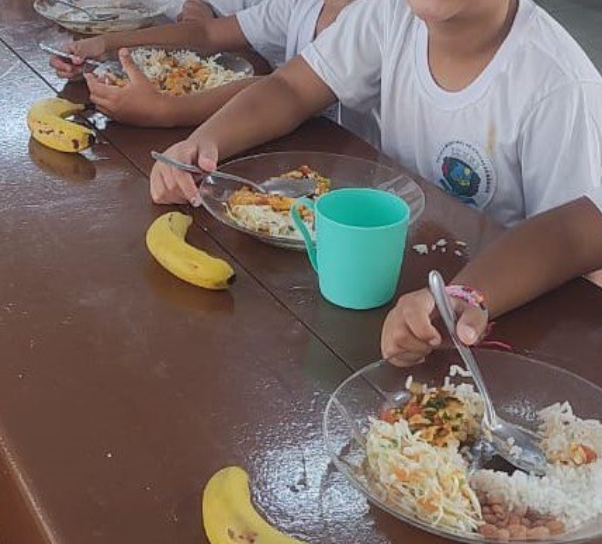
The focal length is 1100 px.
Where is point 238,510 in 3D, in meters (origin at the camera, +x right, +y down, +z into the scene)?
(-0.05, 0.17, 0.84)

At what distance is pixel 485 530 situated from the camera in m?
0.86

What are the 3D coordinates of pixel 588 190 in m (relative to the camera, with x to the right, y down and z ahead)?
(0.38, -0.11, 1.51)

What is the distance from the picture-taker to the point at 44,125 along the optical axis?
1520 millimetres

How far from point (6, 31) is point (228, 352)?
4.03 feet

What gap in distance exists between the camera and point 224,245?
4.20 ft

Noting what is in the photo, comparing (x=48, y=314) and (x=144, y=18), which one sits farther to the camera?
(x=144, y=18)

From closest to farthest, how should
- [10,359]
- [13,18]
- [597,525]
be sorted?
[597,525] < [10,359] < [13,18]

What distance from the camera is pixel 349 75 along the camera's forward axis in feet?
5.58

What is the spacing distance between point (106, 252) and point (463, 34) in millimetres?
675

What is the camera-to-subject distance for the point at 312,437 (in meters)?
0.96

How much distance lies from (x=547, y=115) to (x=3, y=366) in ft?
2.80

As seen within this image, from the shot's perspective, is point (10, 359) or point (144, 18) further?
point (144, 18)

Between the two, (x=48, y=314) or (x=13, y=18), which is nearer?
(x=48, y=314)

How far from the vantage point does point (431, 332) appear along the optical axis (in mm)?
1032

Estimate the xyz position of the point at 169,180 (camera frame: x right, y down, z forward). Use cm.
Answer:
(-16, -11, 136)

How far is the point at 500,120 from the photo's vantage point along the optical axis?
159 cm

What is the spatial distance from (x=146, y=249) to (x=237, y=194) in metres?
0.17

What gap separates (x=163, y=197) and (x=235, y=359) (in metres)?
0.36

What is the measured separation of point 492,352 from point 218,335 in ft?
0.86

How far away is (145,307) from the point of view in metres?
1.14

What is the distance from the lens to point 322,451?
0.94 metres

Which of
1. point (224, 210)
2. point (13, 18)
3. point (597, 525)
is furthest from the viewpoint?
point (13, 18)
